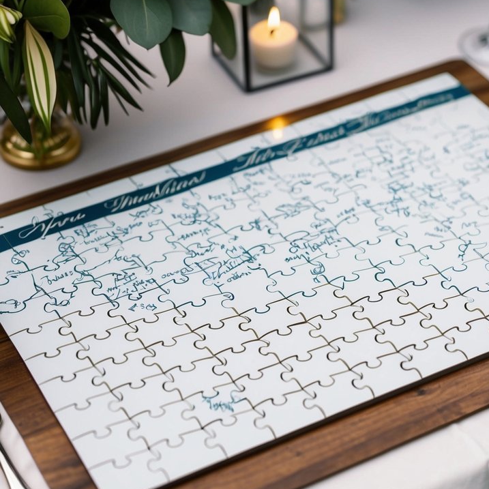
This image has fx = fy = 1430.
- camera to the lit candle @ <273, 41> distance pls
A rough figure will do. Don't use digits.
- forty-eight inches
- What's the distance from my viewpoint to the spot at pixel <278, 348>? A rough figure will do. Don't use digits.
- thirty-nine inches
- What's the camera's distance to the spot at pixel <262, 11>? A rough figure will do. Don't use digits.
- forty-seven inches
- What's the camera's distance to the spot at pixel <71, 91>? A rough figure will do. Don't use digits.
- forty-four inches
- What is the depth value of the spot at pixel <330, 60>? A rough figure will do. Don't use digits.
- forty-nine inches
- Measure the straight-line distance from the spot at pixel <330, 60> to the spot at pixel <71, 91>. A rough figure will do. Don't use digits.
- ten inches
